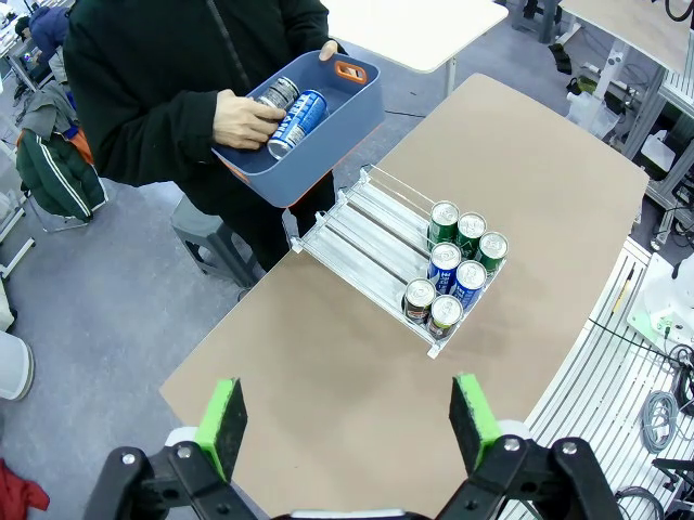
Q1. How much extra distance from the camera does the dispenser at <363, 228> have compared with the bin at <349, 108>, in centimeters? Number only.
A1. 24.2

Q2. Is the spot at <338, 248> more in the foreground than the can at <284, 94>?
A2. no

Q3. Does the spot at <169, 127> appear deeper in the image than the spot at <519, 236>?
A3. no

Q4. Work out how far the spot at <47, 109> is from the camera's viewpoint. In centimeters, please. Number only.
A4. 146.5

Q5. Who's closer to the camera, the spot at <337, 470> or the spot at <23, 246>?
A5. spot at <337, 470>

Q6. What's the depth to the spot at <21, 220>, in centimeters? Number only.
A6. 224.9

